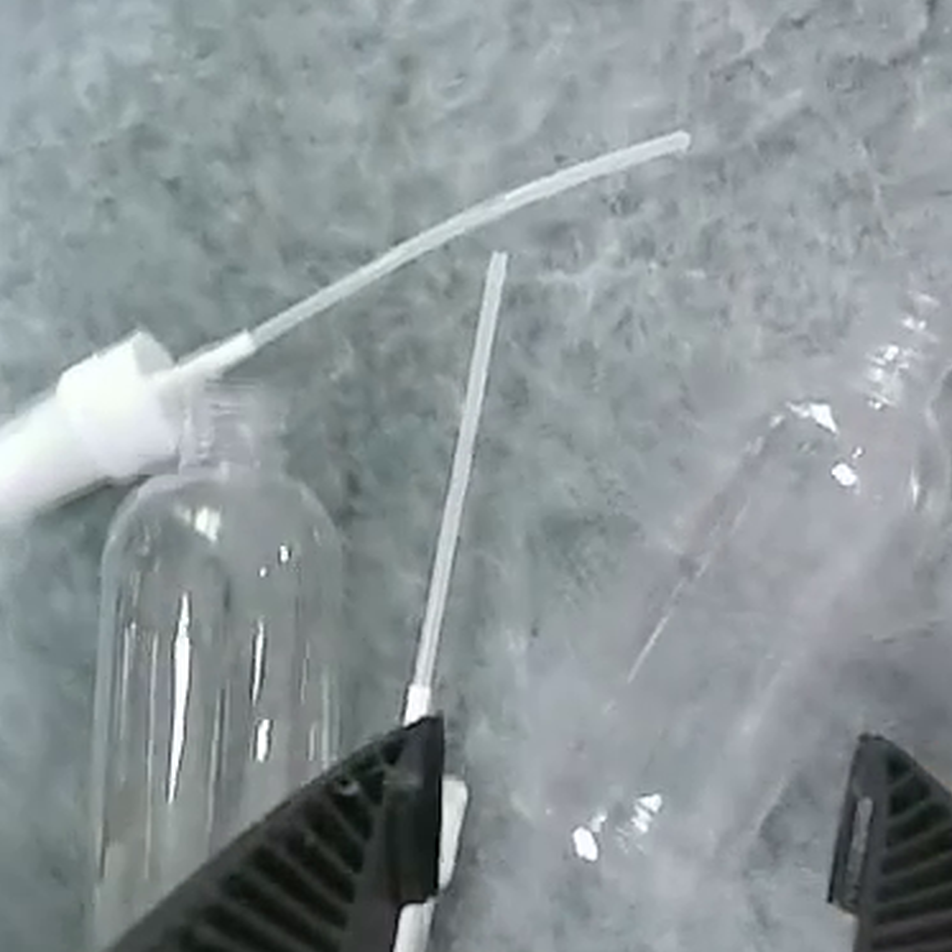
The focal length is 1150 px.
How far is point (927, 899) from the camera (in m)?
0.105
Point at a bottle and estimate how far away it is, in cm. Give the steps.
Location: (215, 718)
Edge pixels: (98, 666), (335, 673)
Span in pixels = √((335 - 98)² + (673 - 666)²) = 237 px
Physical span ≈ 4.4 cm
Distance from the camera = focal length · physical span / span in pixels = 1150 · 4.4 / 237 = 21.4 cm
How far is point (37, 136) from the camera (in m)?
0.230
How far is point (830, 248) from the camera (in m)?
0.234
